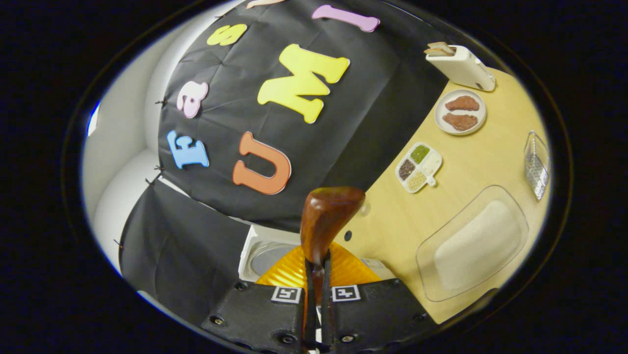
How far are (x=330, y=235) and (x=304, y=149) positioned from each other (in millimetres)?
616

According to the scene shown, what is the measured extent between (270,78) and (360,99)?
0.395 metres

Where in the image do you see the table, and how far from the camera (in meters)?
(387, 221), 0.505 meters

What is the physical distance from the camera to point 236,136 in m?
0.665

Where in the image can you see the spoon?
[326, 221]

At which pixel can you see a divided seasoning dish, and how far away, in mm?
[418, 167], 449 mm

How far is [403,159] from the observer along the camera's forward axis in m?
0.541

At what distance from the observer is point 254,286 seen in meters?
0.062

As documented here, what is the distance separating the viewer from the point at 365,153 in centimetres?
63.2

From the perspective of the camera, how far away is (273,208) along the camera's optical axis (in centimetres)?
83.6

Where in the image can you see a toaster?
(461,66)

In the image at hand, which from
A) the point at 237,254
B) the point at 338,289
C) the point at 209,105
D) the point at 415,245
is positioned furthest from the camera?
the point at 237,254

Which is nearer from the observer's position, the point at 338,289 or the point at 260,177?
the point at 338,289

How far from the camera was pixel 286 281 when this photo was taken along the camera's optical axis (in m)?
0.077

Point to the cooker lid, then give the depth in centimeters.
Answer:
(267,253), 28.8 centimeters

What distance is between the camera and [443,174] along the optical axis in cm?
34.6

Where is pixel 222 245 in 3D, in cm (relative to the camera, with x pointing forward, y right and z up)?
(70.6, -52.1, -41.4)

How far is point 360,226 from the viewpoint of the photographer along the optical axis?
2.110 feet

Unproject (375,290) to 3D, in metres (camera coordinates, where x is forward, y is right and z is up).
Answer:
(0.058, 0.031, -0.064)

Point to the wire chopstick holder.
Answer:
(536, 164)

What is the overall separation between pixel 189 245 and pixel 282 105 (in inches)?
41.97

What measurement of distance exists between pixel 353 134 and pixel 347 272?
60.1 cm

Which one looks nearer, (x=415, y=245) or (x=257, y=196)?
(x=415, y=245)
